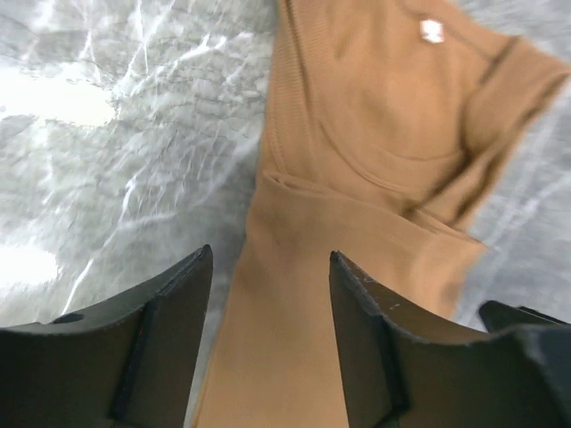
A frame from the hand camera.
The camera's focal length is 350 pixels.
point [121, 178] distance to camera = 17.9 cm
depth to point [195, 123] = 18.8 cm
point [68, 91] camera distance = 16.2 cm
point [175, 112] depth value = 18.3 cm
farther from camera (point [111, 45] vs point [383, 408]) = point [111, 45]
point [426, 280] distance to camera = 25.3 cm
